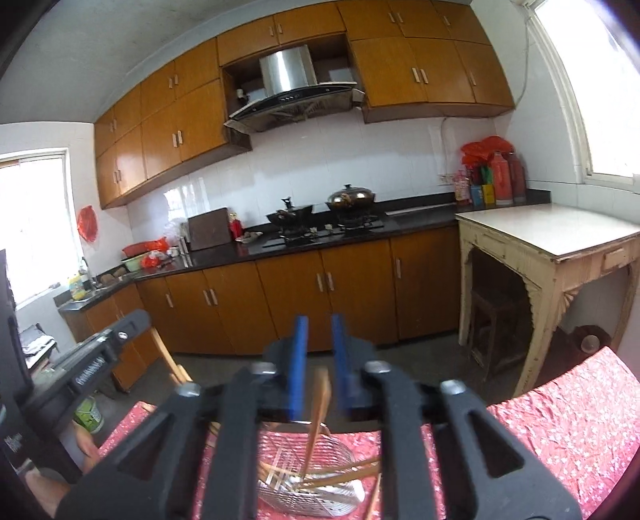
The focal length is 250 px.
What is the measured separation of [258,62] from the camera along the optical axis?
1.274m

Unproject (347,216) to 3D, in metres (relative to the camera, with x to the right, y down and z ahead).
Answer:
(0.170, -0.270, 1.457)

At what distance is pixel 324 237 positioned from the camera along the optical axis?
52.59 inches

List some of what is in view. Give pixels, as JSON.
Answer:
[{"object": "holder", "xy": [312, 488]}]

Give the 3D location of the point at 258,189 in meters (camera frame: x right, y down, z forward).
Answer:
(-0.460, -0.546, 1.782)

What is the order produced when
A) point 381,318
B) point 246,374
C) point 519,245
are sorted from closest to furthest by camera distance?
point 246,374
point 519,245
point 381,318

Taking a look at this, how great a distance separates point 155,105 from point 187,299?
4.993 feet

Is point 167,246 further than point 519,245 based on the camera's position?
Yes

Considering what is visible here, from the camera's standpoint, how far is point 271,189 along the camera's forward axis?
1770mm

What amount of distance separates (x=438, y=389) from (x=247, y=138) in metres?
1.921

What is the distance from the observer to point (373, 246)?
124.0 cm

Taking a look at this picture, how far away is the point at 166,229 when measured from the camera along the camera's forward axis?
1908mm

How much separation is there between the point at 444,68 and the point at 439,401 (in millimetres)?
1763

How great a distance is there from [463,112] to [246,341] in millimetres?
2200

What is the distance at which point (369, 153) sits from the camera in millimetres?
1612

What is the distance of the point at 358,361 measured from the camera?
0.086 metres

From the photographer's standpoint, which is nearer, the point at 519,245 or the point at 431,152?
the point at 519,245

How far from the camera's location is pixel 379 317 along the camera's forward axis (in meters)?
1.362
